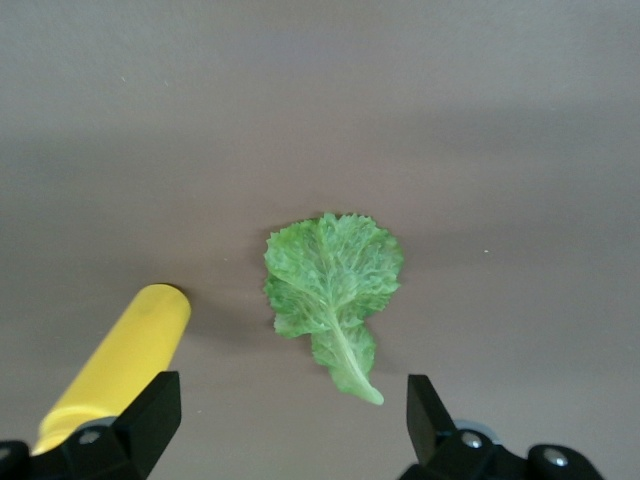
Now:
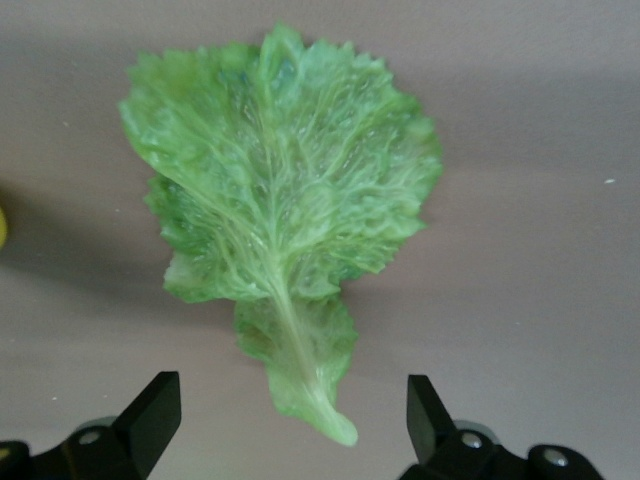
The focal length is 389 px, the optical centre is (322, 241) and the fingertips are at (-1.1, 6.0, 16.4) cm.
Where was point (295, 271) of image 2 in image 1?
[340, 315]
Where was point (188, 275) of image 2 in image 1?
[285, 324]
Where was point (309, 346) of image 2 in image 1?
[352, 353]
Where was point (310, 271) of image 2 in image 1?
[347, 314]
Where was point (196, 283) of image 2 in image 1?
[291, 327]
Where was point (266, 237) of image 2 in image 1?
[327, 300]
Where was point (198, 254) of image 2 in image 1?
[288, 313]
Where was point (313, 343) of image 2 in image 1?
[354, 351]
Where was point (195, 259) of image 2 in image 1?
[287, 315]
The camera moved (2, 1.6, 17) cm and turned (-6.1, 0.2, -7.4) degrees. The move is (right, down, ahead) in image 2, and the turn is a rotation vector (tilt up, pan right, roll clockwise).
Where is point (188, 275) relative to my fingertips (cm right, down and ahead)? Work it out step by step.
Same point in image 1: (285, 324)
Lens distortion: small
With the camera's turn undone = (285, 324) rotated by (6.1, -0.2, 7.4) degrees = (277, 276)
Disparity in x = 277 − 188 = 89 px
Pixels from centre = 277 − 322 = -45 px
Depth = (focal length × move right − pixels from centre × move ahead) / disparity = (389 × 2 − (-45) × 17) / 89 = (778 − (-765)) / 89 = 1543 / 89 = 17.3 cm
Right of the camera = (x − centre x) × depth / focal length = (188 − 322) × 17.3 / 389 = -6.0 cm
Down from the camera = (y − centre y) × depth / focal length = (275 − 241) × 17.3 / 389 = 1.5 cm
Offset = (right, down, depth) − fingertips = (-6.0, 1.5, 17.3) − (-1.1, 6.0, 16.4) = (-4.9, -4.5, 0.9) cm
Between the fingers? no
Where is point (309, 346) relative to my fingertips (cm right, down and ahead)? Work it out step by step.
Same point in image 1: (352, 353)
Lens distortion: small
With the camera's turn undone = (352, 353) rotated by (6.1, -0.2, 7.4) degrees = (338, 312)
Disparity in y = 312 − 346 = -34 px
Pixels from centre = 312 − 241 = 71 px
Depth = (focal length × move down − pixels from centre × move ahead) / disparity = (389 × 1.6 − 71 × 17) / (-34) = (622.4 − 1207) / (-34) = -584.6 / (-34) = 17.2 cm
Right of the camera = (x − centre x) × depth / focal length = (309 − 322) × 17.2 / 389 = -0.6 cm
Down from the camera = (y − centre y) × depth / focal length = (346 − 241) × 17.2 / 389 = 4.6 cm
Offset = (right, down, depth) − fingertips = (-0.6, 4.6, 17.2) − (-1.1, 6.0, 16.4) = (0.5, -1.4, 0.8) cm
Between the fingers? maybe
